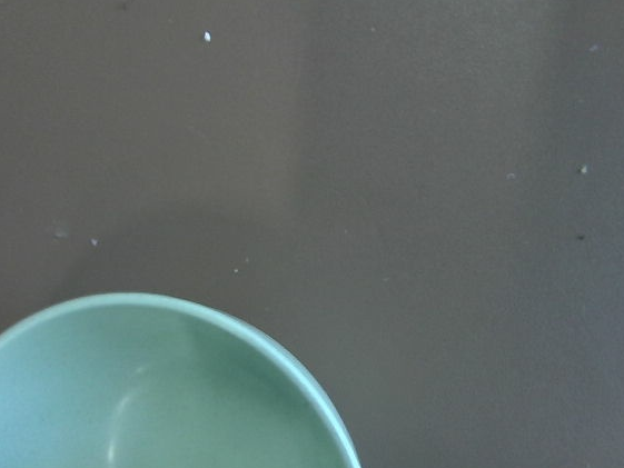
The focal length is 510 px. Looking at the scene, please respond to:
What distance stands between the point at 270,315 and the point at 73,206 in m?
0.090

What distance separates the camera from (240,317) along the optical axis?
194 millimetres

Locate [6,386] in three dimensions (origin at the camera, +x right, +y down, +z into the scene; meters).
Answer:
(-0.104, 0.052, 0.176)

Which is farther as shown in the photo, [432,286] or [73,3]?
[73,3]

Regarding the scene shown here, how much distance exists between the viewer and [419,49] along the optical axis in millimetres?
187

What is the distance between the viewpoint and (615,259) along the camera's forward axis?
0.576 feet

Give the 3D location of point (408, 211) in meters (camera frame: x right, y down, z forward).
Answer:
(0.035, -0.008, 0.186)

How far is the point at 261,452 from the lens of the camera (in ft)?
0.618

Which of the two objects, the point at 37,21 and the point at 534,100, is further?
the point at 37,21

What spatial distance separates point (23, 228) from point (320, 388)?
134 mm

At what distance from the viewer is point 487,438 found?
180mm

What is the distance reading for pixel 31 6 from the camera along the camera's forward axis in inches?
8.29

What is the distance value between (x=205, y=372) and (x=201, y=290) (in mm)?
30

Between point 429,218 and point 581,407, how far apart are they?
0.083m

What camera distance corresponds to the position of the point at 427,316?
0.184m

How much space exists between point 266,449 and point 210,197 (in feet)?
0.315

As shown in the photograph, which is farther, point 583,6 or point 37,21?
point 37,21

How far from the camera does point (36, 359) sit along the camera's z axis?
0.179 m

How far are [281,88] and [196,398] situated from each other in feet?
0.395

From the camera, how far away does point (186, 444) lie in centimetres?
19.2

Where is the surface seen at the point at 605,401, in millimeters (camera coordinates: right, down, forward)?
(101, 58, 175)
